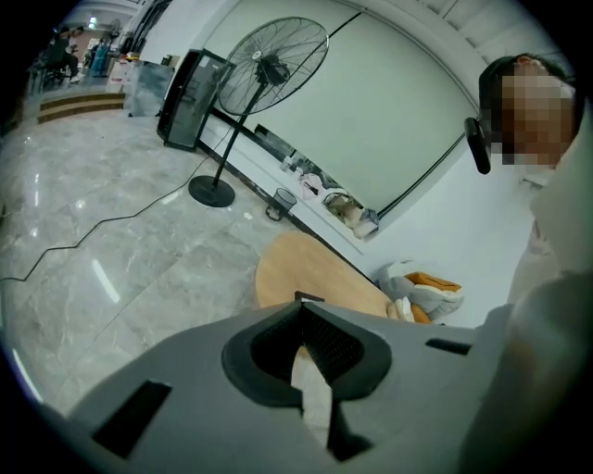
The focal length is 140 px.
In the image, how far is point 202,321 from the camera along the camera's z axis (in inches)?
19.47

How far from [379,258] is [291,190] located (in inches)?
47.26

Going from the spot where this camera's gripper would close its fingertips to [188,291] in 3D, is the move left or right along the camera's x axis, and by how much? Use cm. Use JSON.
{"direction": "left", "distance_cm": 52.3}

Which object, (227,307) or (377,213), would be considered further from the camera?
(377,213)

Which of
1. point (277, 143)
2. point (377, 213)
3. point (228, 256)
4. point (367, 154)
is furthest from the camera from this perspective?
point (377, 213)

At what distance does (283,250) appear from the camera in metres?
0.485

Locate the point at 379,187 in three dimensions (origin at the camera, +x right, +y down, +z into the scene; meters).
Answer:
(0.857, -0.514, 1.304)

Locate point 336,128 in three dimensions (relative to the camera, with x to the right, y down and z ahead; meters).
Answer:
(0.371, -1.029, 1.109)

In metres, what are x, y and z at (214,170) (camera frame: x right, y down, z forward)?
(-0.842, -0.665, 1.221)

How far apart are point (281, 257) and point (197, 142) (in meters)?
1.623

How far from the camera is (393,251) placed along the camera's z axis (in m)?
1.335

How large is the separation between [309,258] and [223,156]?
0.939 metres

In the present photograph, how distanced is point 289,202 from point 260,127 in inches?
35.99

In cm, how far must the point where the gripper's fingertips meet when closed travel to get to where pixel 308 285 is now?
35.6

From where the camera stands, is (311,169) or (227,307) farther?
(311,169)

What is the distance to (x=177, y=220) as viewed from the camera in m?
0.700

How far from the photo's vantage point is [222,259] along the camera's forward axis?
76.3 centimetres

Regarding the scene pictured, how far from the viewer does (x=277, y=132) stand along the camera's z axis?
1239mm

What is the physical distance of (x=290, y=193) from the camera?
4.276ft

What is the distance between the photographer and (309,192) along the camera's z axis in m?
1.313

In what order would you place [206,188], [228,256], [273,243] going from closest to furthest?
[273,243] < [228,256] < [206,188]

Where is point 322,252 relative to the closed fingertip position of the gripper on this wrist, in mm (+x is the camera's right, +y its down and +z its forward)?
(109, 21, 531)

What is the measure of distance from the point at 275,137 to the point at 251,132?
0.316 meters

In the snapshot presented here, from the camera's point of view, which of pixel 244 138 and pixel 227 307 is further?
pixel 244 138

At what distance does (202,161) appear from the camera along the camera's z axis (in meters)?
1.189

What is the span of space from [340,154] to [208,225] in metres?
1.314

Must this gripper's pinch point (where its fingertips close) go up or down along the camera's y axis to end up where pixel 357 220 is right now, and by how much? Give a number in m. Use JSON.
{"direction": "up", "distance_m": 0.207}
